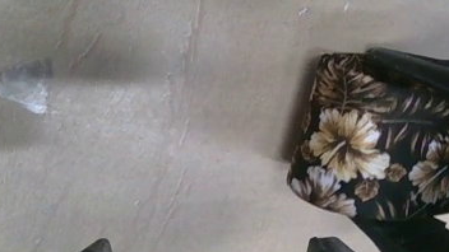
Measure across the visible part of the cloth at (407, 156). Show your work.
Physical size ≈ 5.0 cm
Opposite edges: (379, 219), (437, 92)
Size in pixels = √((437 − 379)² + (219 − 92)²) = 140 px
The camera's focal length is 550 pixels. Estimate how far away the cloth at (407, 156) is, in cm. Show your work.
Depth = focal length × physical size / size in pixels = 550 × 5.0 / 140 = 19.6 cm
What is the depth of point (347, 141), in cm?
19.2
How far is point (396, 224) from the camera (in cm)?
21.2
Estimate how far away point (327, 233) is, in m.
0.27
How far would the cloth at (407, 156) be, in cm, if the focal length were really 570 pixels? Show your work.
Depth = focal length × physical size / size in pixels = 570 × 5.0 / 140 = 20.4 cm
